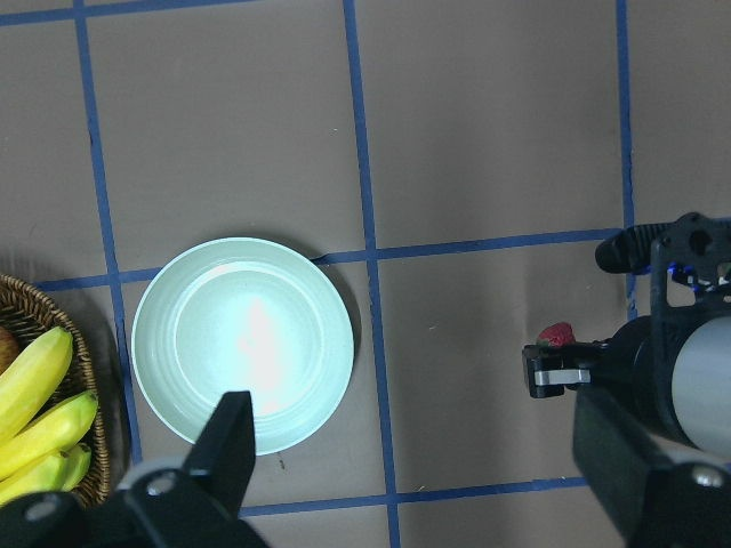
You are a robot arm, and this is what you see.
How far is the spot at (358, 282) located from the spot at (8, 308) (mm)? Number only.
318
What's the z-distance of the spot at (438, 521) from the camera (mm)? Number only.
517
Find the distance between the spot at (358, 282) and the camera. Report lengths in mm. Number only.
493
Straight-line distance, the spot at (144, 252) to the spot at (524, 134) (mm)? Number only.
362
How far is the spot at (8, 308) from where the picture was taken (mm)? Number only.
484
Please tell me the depth of the spot at (487, 524) as seen from the camera. Report lengths in mm. Number only.
518
